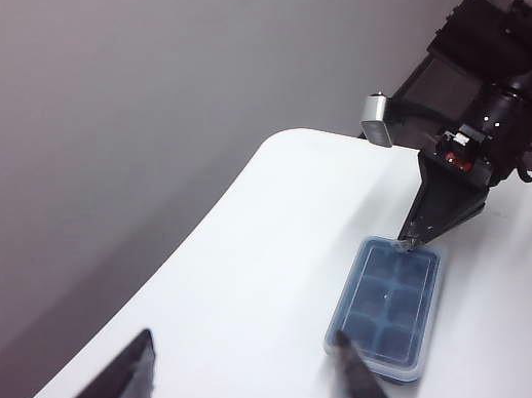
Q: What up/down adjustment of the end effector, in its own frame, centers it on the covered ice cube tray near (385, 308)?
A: 194 mm down
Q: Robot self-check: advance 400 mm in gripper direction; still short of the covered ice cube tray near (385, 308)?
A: no
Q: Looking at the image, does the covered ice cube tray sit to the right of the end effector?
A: yes
